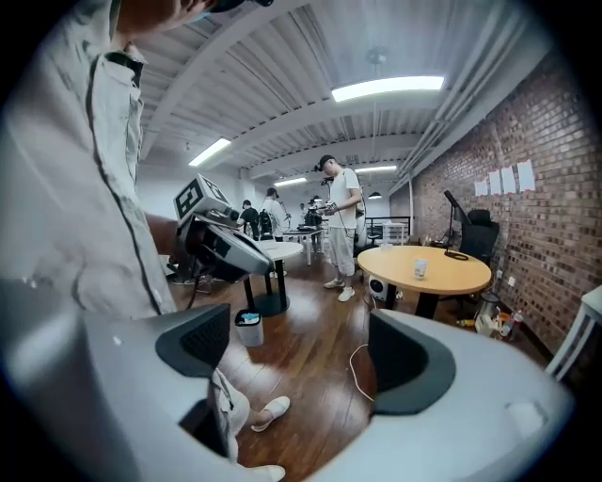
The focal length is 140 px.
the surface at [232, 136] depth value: 2.41 m
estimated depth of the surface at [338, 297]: 1.81 m
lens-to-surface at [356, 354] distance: 0.91 m
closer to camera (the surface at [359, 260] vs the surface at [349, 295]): the surface at [359, 260]
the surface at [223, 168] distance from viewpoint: 3.71 m
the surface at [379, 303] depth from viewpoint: 1.53 m
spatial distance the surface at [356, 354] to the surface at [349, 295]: 0.88 m
